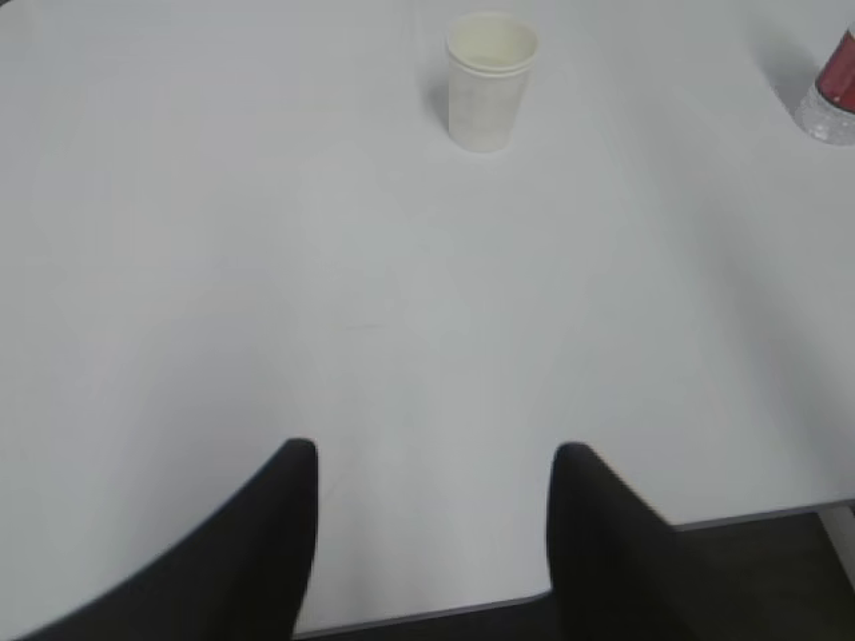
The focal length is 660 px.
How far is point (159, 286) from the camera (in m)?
0.439
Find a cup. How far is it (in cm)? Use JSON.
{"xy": [490, 46], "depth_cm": 52.1}
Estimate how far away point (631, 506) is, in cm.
9.4
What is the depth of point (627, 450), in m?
0.385
